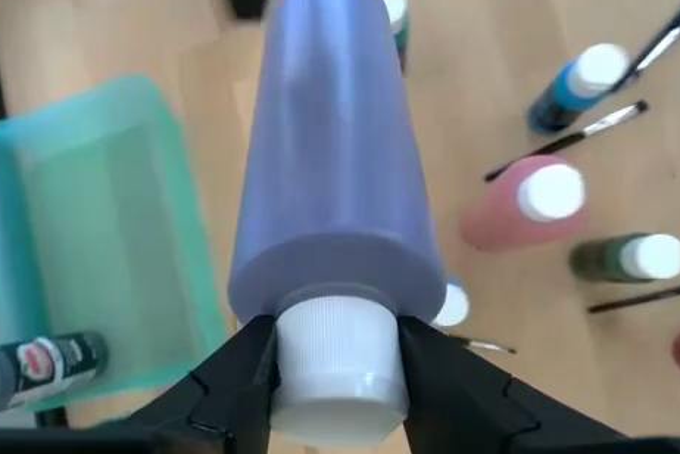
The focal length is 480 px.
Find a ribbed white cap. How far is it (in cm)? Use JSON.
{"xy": [331, 370], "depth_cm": 8.4}
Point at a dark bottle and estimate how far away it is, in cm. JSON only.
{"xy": [6, 373], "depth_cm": 33.6}
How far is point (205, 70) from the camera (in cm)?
45.4
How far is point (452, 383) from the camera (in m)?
0.074
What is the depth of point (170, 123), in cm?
44.6
